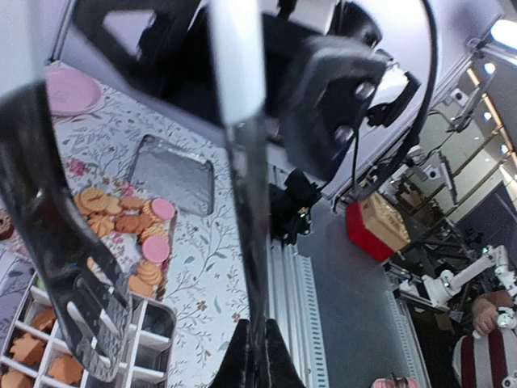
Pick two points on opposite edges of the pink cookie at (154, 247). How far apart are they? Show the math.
True size ≈ 4.3 cm
Edges: (143, 242), (168, 255)
Apparent size = √((168 - 143)² + (255 - 242)²) = 28 px
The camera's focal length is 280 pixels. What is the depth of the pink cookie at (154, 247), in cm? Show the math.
Depth = focal length × true size / apparent size = 280 × 4.3 / 28 = 43.0 cm
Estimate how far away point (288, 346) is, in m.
0.432
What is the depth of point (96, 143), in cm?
49.0
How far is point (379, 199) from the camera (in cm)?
90.2
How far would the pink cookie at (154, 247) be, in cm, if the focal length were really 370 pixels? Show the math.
Depth = focal length × true size / apparent size = 370 × 4.3 / 28 = 56.8 cm
